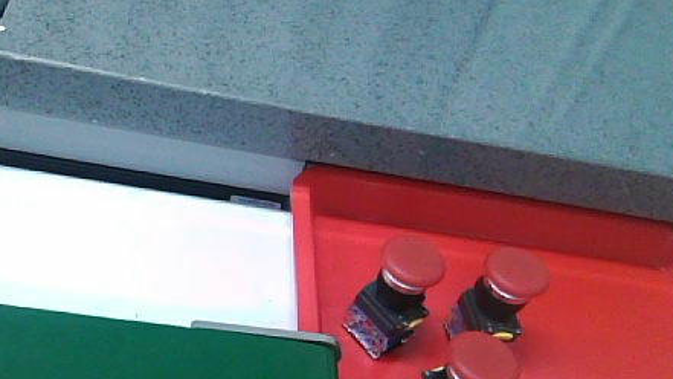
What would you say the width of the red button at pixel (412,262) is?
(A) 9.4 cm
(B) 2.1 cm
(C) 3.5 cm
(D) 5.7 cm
(C) 3.5 cm
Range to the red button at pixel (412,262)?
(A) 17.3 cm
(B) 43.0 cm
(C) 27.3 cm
(B) 43.0 cm
